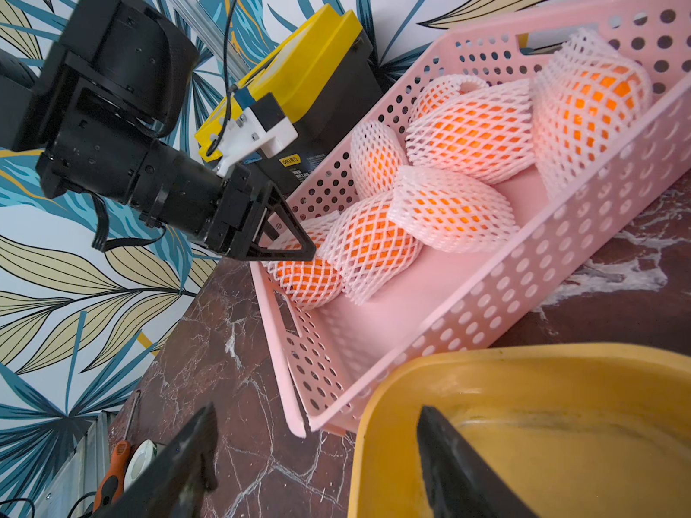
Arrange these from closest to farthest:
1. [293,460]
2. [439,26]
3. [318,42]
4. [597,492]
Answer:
[597,492] < [293,460] < [318,42] < [439,26]

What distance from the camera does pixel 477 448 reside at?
0.634ft

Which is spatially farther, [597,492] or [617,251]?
[617,251]

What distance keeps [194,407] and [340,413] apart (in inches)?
12.57

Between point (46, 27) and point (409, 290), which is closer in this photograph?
point (409, 290)

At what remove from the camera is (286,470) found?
261mm

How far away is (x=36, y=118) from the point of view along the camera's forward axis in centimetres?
15.1

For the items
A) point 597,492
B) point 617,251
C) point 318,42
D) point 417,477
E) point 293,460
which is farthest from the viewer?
point 318,42

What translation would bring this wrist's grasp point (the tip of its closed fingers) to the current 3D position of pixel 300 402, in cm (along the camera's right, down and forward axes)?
(-2.1, 3.9, 9.8)

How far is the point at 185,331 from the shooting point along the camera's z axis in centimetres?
52.6

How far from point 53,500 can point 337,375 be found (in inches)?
24.60

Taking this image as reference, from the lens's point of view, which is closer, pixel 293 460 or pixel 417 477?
pixel 417 477

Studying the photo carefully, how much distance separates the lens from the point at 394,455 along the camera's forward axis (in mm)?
182

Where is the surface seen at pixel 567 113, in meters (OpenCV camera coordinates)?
(0.150, -0.093, 0.217)

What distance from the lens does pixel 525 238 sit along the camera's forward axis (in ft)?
0.558

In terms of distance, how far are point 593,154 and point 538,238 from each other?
7.6 cm

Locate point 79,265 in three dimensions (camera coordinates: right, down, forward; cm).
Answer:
(-50.3, 1.1, 49.6)

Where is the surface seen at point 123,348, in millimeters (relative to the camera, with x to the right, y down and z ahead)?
(-468, 175, 564)

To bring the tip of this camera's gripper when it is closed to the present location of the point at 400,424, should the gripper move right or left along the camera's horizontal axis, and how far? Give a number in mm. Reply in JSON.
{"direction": "right", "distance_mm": 42}

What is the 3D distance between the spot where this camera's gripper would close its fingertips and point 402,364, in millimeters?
89

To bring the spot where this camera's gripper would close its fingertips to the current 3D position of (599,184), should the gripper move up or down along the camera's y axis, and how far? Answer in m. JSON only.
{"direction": "up", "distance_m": 0.089}

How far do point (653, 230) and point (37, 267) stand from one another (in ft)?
2.563

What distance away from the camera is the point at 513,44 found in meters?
0.292

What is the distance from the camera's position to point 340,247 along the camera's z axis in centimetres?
28.8

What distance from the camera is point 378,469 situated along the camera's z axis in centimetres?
17.0

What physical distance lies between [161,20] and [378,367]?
0.243m

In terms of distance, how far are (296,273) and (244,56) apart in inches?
22.63
